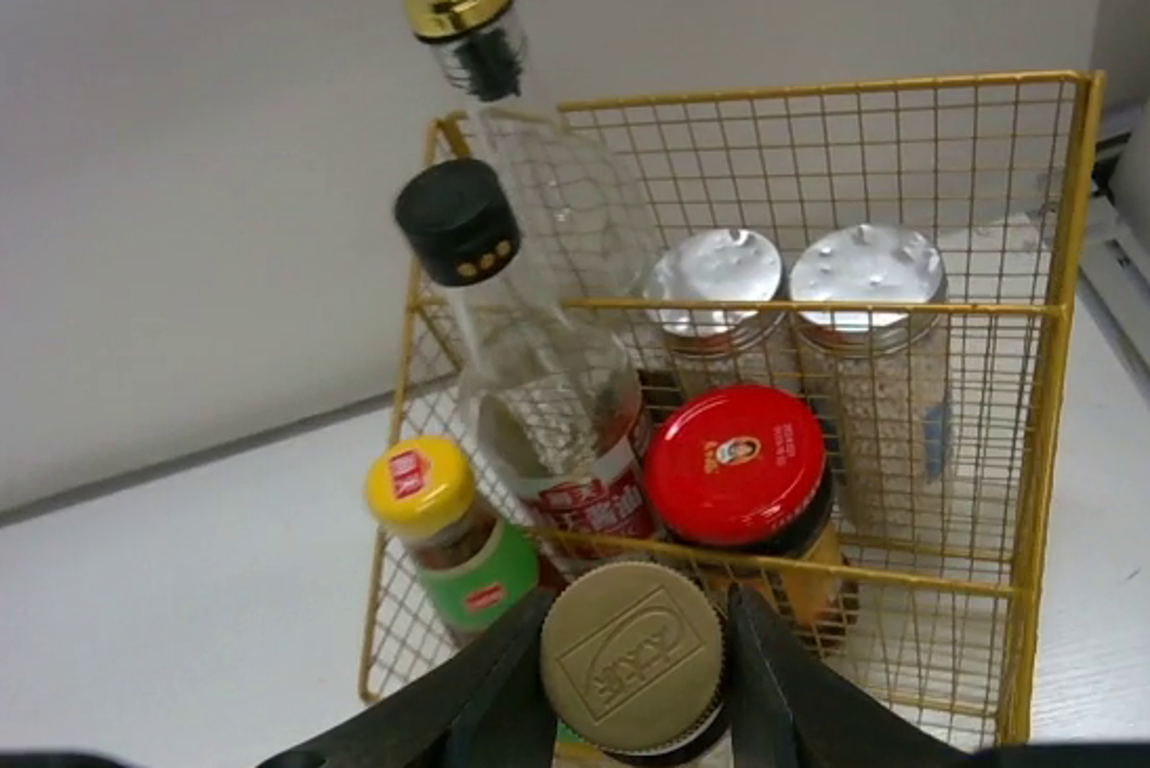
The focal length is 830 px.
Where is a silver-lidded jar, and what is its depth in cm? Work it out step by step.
Location: (877, 390)
Opposite edges: (806, 387), (947, 380)
Span in pixels = sqrt((947 - 806)^2 + (387 - 380)^2) = 141 px
Real span ≈ 5.4 cm
Distance from the camera = focal length * real span / span in pixels = 830 * 5.4 / 141 = 31.8 cm
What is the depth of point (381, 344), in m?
0.605
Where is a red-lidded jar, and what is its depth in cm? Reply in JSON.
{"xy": [738, 474], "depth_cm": 29.1}
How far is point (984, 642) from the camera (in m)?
0.405
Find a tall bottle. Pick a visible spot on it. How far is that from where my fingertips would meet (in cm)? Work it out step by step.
Where the fingertips would meet: at (645, 604), depth ≈ 14.9 cm
Tall bottle: at (551, 396), depth ≈ 27.6 cm
Ahead = object depth - fingertip depth = 27.6 - 14.9 = 12.7 cm
Right of the fingertips ≈ -3.5 cm
Down from the fingertips ≈ -5.2 cm
Total distance = sqrt(ahead^2 + right^2 + down^2) = sqrt(12.7^2 + (-3.5)^2 + (-5.2)^2) = 14.2 cm
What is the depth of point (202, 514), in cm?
60.2
